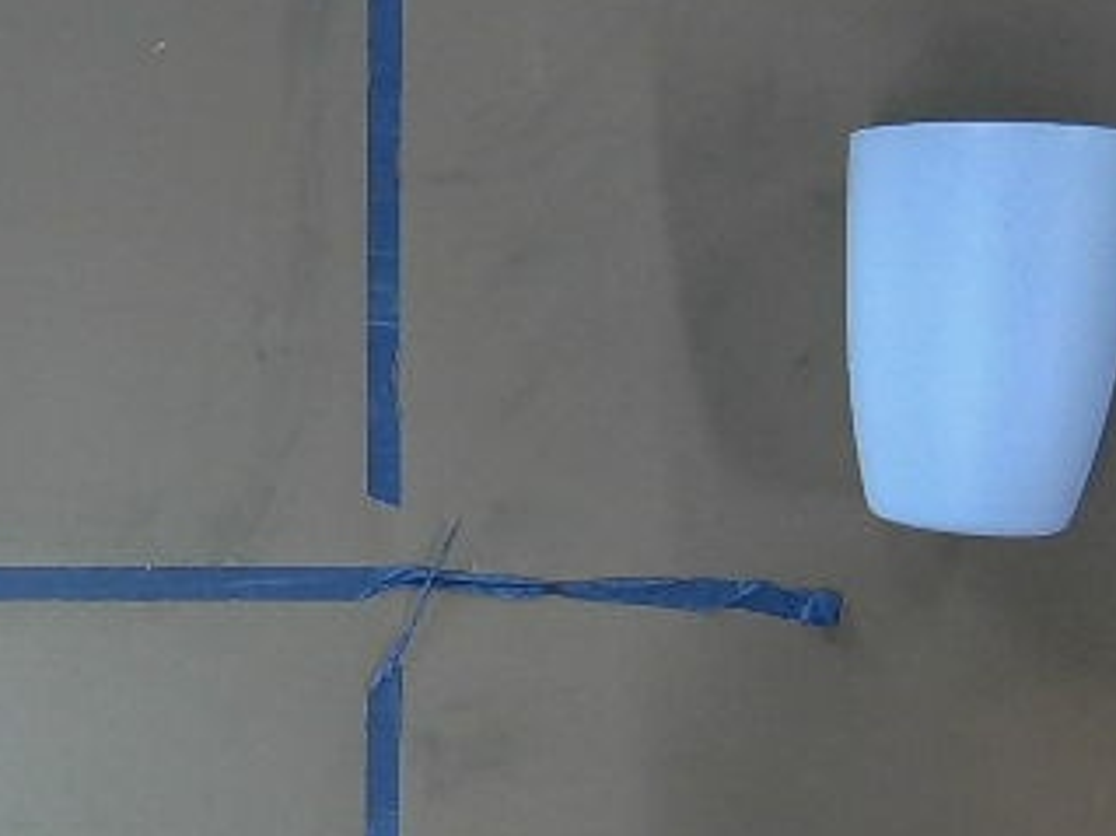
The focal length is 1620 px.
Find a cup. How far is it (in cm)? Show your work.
Pixel: (995, 229)
Edges: (1002, 124), (1002, 533)
Size in the image = 533 - 124 = 409 px
Actual size ≈ 10.5 cm
Distance from the camera = focal length × actual size / size in the image = 1620 × 10.5 / 409 = 41.6 cm
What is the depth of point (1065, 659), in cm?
48.5
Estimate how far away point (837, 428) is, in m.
0.48
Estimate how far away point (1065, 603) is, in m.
0.48
